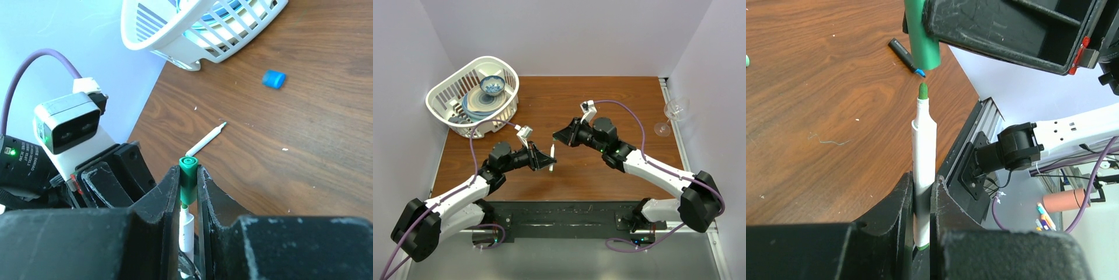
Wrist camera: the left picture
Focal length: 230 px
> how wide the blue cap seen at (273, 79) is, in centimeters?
3.4
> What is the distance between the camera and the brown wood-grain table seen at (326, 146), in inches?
11.9
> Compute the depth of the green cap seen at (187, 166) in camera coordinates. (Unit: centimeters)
13.8
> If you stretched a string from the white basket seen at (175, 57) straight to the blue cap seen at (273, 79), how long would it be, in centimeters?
20.5
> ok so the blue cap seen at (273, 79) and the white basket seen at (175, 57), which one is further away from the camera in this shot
white basket
